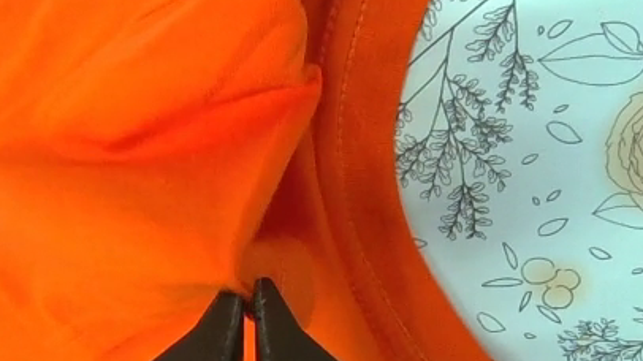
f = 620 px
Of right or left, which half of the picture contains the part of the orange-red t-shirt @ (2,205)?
left
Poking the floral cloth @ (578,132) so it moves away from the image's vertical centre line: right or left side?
left
